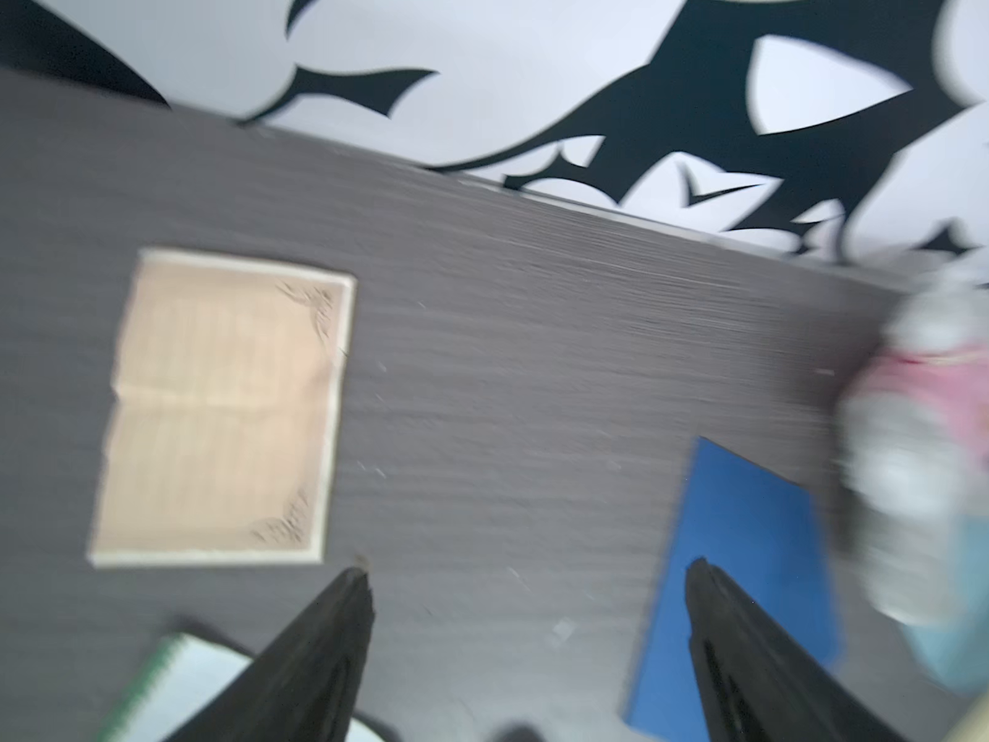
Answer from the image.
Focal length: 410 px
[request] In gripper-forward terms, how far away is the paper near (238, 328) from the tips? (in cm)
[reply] 20.4
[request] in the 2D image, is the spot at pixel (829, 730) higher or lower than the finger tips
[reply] lower
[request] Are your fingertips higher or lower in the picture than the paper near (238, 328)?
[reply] lower
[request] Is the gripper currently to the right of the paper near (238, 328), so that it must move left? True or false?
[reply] true
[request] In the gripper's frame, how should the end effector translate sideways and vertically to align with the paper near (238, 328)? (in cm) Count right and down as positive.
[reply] (-19.9, 2.6)
